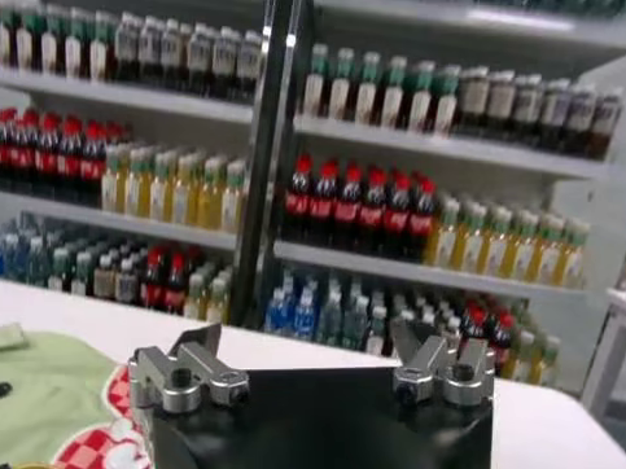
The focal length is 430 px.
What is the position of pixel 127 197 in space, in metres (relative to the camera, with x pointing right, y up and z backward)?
(-0.546, 0.108, -1.244)

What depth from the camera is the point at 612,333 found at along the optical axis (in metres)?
1.05

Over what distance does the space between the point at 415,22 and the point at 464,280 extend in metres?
0.74

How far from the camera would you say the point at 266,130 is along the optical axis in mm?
1104

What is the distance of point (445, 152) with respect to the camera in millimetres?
1190

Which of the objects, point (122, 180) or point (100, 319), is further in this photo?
point (122, 180)

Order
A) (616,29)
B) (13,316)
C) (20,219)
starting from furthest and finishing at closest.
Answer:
(20,219) → (616,29) → (13,316)

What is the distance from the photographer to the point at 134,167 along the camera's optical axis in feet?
4.06

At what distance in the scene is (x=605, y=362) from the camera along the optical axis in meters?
1.04

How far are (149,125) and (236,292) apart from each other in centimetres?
75.2

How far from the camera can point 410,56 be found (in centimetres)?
140.7

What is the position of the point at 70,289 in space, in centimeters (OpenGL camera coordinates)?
(-75.7, -17.2, -130.6)

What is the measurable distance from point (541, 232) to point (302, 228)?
2.183ft

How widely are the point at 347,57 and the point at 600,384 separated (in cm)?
105.3

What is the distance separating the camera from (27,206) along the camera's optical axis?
4.046 feet

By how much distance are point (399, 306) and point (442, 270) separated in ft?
0.60

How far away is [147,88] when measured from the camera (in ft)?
3.98

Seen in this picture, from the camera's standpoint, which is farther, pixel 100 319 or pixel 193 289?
pixel 193 289

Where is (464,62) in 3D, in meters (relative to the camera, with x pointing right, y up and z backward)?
(0.487, 0.552, -1.401)

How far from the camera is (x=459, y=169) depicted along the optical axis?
150.3cm

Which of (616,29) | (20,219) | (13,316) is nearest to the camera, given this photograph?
(13,316)

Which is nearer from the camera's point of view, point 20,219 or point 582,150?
point 582,150

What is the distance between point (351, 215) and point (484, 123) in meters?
0.45
